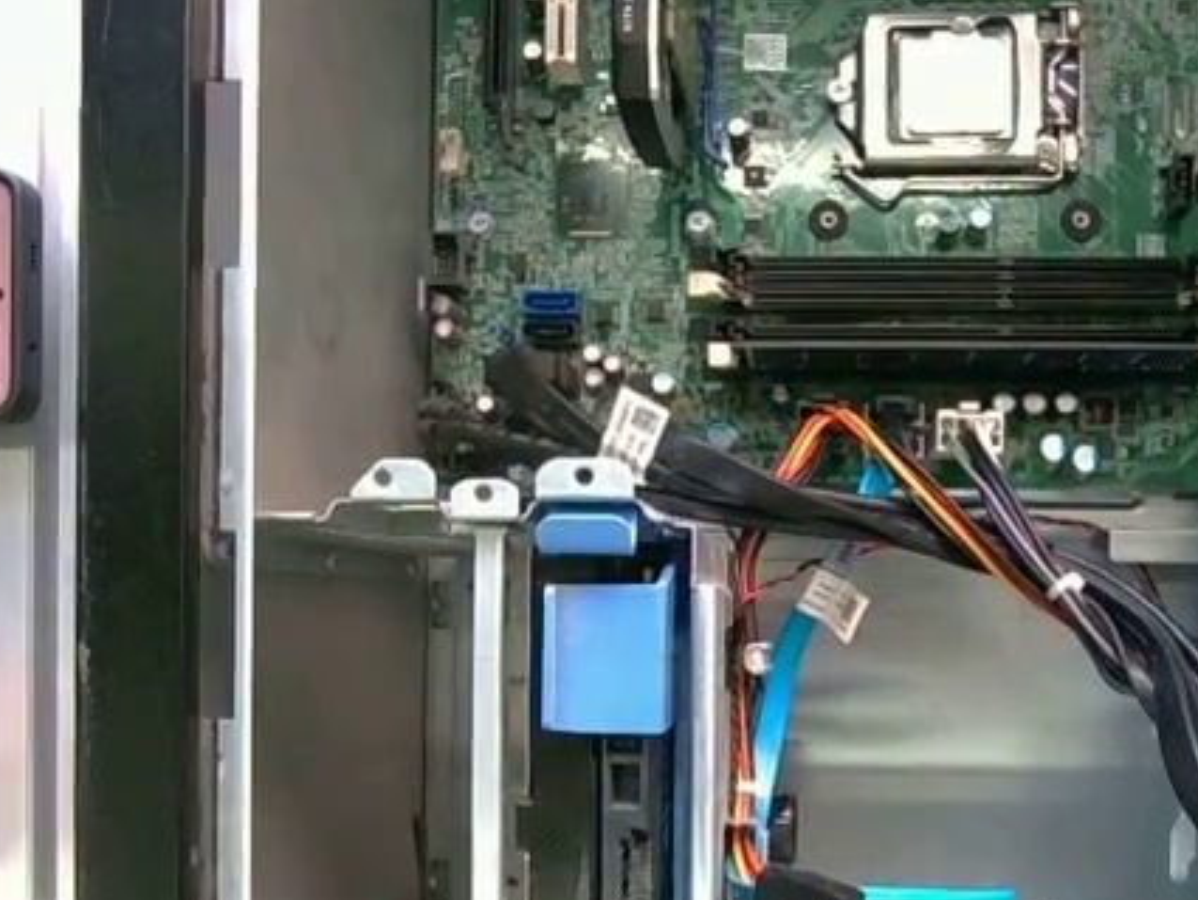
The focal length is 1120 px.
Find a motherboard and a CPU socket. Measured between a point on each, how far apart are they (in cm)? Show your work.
Motherboard: at (914, 173), depth: about 33.2 cm
CPU socket: at (940, 94), depth: about 32.9 cm
Gap in the image plane: about 2.4 cm
Depth gap = 33.2 - 32.9 = 0.3 cm
Distance = sqrt(gap in the image plane^2 + depth gap^2) = sqrt(2.4^2 + 0.3^2) = 2.4 cm
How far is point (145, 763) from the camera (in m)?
0.182
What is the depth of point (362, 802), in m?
0.294
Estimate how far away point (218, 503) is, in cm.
18.8
